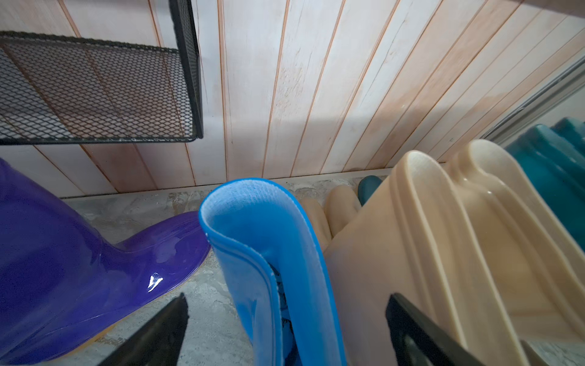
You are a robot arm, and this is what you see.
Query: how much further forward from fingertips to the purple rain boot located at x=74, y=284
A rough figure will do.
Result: around 6 centimeters
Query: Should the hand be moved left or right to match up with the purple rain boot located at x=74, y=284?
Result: left
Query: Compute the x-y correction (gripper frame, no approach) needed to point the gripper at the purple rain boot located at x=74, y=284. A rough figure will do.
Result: 18 centimeters to the left, 6 centimeters down
